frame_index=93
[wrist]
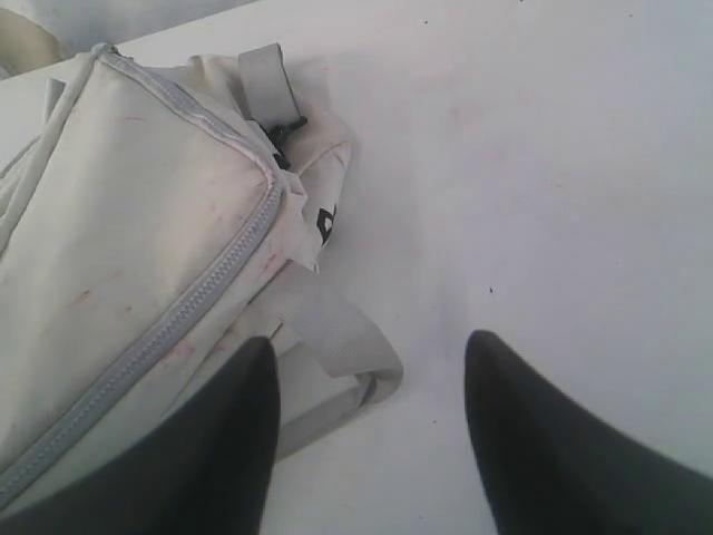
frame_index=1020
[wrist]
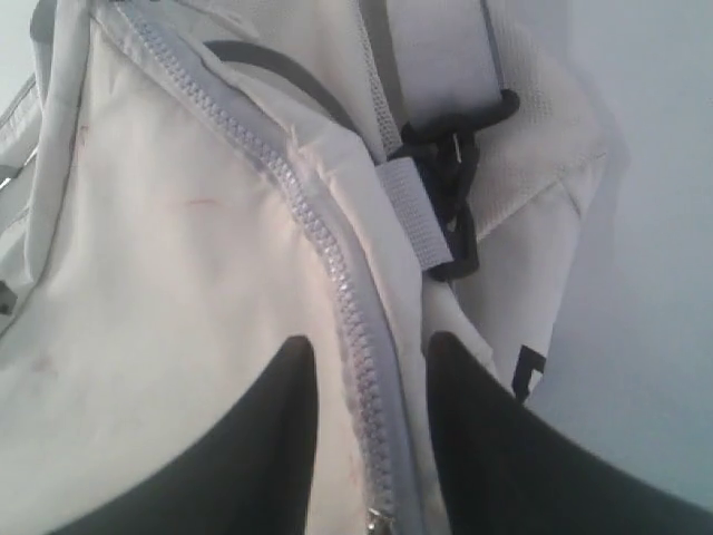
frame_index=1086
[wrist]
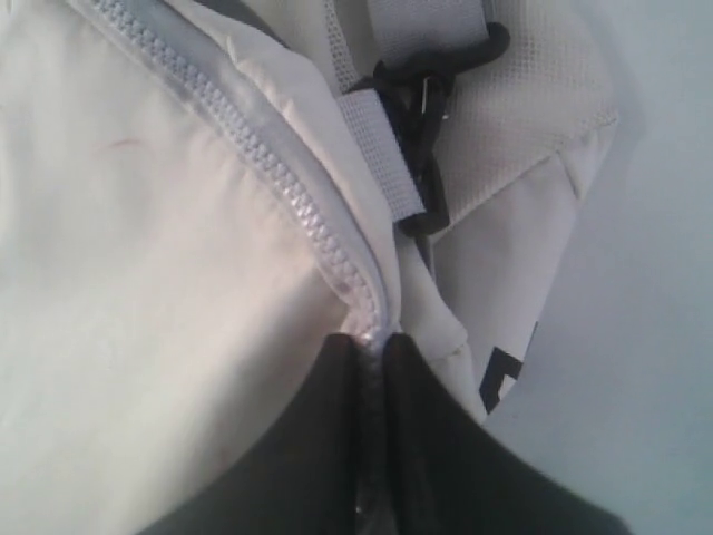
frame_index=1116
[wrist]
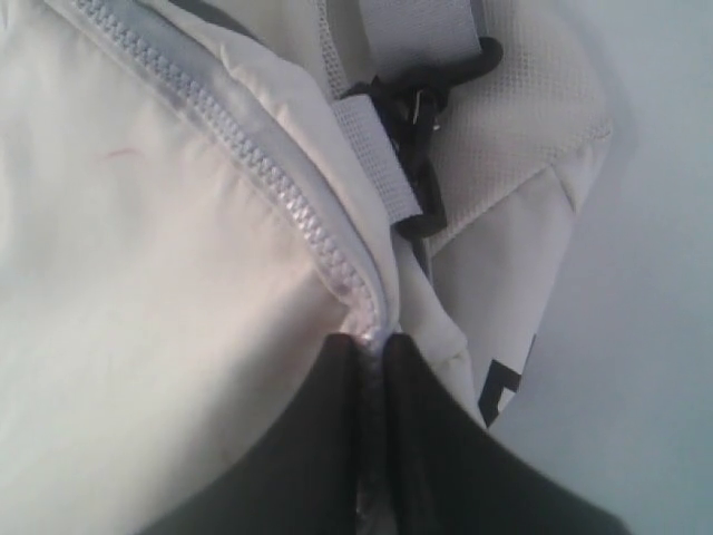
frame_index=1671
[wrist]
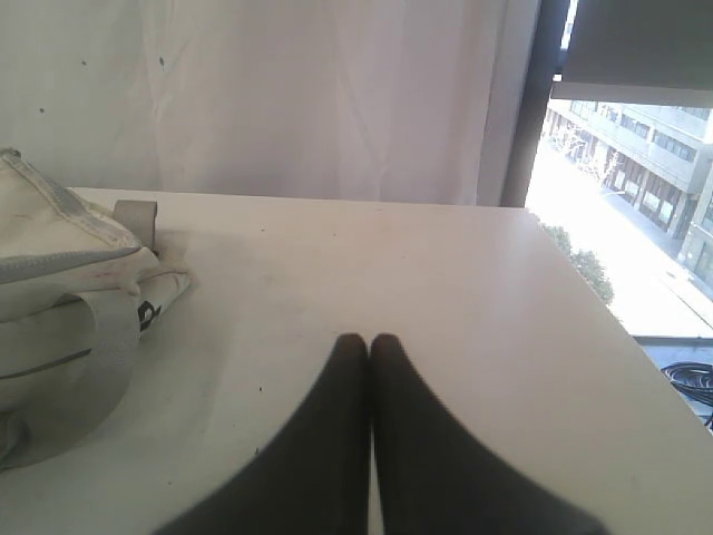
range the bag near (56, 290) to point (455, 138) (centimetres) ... 58.1
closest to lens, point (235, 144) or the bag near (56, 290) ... bag near (56, 290)
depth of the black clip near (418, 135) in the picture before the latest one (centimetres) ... 16.6
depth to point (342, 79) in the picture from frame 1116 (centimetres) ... 17.8
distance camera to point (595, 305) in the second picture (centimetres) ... 20.1
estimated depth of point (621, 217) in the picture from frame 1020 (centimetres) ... 20.2
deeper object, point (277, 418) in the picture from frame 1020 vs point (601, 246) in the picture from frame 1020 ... point (601, 246) in the picture from frame 1020
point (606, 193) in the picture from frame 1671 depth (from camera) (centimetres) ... 128.9
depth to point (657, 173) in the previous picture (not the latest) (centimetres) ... 16.5
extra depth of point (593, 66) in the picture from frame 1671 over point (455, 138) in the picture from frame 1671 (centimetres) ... 22.3
